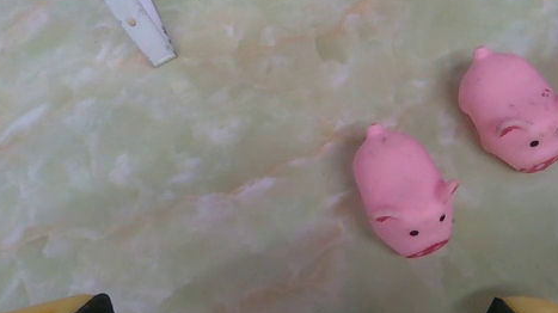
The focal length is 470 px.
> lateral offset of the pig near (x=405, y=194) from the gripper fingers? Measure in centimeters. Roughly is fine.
Right: 4 centimeters.
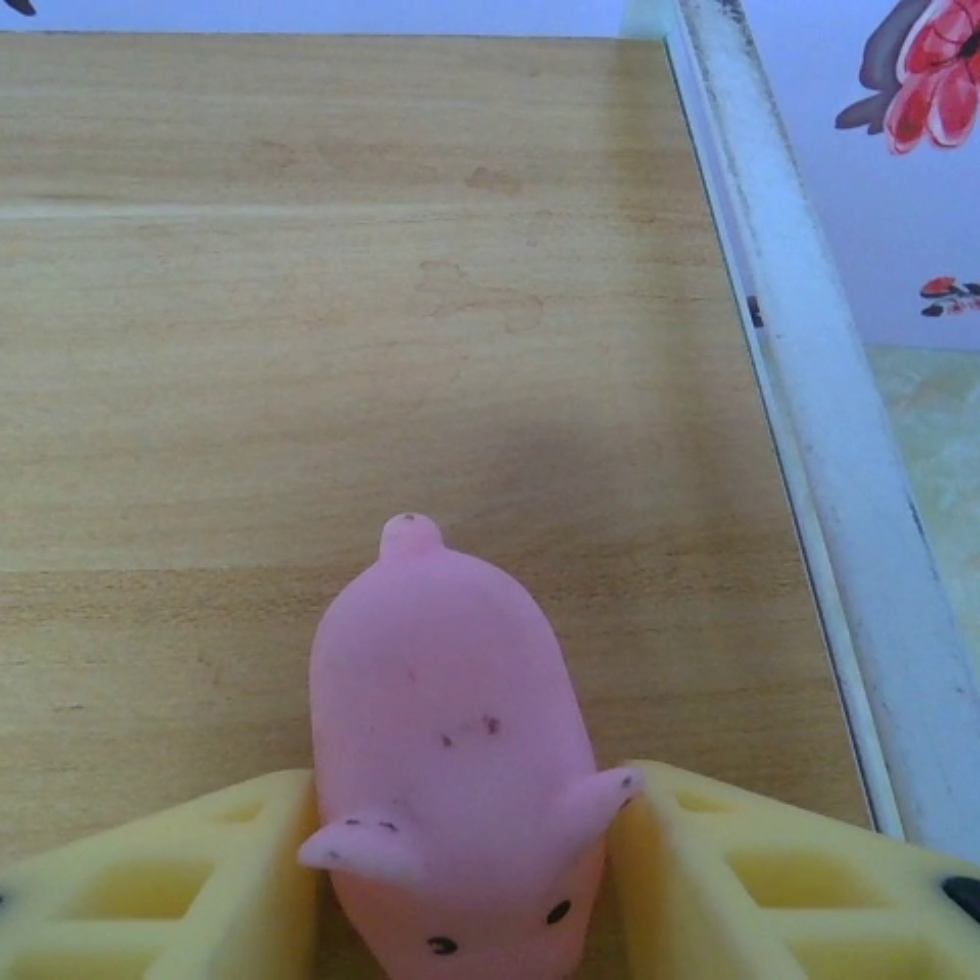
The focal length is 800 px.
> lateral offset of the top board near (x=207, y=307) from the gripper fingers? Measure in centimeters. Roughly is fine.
Left: 4 centimeters.
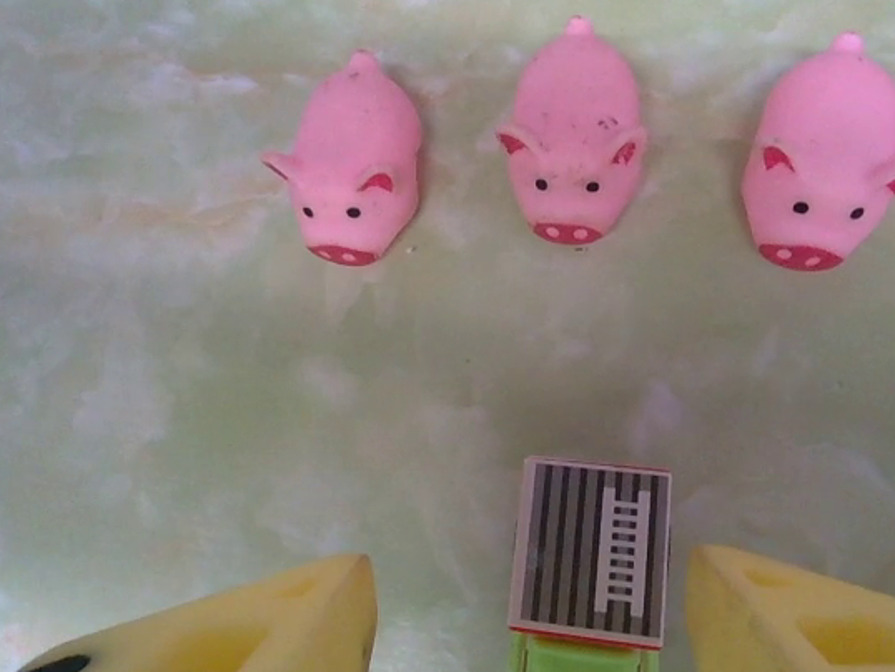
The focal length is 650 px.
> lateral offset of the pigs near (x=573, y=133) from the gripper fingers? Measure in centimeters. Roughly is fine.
Right: 1 centimeter.
